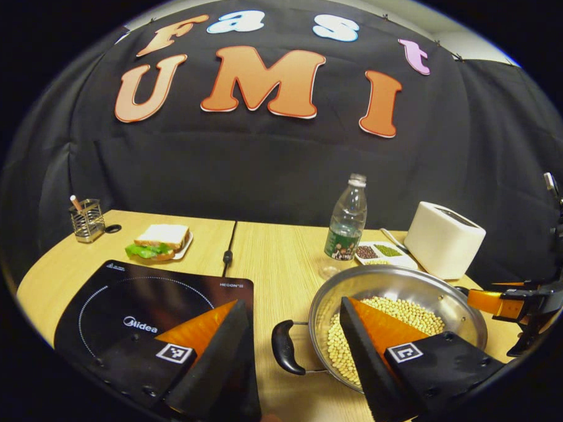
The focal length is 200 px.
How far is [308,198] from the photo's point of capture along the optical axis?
0.624 m

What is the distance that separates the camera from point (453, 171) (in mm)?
599

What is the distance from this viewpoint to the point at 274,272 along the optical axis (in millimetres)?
356

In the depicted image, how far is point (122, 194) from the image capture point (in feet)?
1.924

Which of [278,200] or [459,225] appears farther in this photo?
[278,200]

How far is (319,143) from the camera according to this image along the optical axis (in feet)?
1.840

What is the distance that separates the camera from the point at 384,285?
270mm

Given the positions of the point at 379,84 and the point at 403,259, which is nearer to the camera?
the point at 403,259

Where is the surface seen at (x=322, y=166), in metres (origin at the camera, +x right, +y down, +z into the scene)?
(0.127, -0.157, 0.588)

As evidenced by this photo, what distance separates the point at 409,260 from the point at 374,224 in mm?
293

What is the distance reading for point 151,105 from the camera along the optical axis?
0.472 m

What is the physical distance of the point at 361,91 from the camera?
500mm

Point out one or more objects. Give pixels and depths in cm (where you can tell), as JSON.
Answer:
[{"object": "black induction cooktop", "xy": [140, 296]}, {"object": "wire holder", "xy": [86, 218]}, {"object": "pot", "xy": [462, 324]}, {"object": "water bottle", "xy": [346, 218]}, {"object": "plate", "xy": [182, 251], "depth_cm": 38.5}]

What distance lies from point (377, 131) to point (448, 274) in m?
0.527

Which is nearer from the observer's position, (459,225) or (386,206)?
(459,225)

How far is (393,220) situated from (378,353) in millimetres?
711

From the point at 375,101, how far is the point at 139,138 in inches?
32.20

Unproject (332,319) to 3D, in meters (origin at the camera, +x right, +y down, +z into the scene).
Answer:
(0.066, 0.162, 0.218)
